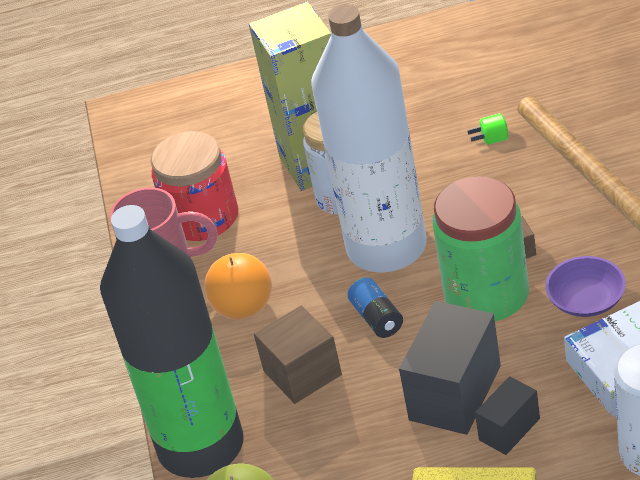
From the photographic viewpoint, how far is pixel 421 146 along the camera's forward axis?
6.739 feet

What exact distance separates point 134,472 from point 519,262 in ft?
3.18

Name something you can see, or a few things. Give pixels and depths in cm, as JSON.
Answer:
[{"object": "jar", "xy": [481, 246], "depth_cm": 176.4}]

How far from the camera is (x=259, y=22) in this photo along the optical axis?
1943 mm

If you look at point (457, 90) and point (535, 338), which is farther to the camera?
point (457, 90)

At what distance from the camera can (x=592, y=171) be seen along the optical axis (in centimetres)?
194.7

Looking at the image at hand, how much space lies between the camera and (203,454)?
5.703ft

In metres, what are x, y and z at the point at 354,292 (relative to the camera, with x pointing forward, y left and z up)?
(1.866, -0.036, -0.054)

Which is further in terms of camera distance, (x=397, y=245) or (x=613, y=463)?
(x=397, y=245)

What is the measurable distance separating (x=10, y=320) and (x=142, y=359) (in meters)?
1.26

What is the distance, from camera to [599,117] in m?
2.04

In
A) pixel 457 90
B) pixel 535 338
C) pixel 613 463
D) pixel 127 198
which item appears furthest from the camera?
pixel 457 90

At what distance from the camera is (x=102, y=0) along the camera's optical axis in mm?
3444

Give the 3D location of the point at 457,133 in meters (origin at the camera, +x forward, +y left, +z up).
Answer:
(2.060, -0.156, 0.121)

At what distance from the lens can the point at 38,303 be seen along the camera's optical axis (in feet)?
9.45

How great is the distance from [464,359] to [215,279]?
0.980 feet

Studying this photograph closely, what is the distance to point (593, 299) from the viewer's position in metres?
1.84

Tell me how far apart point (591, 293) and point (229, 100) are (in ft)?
1.80
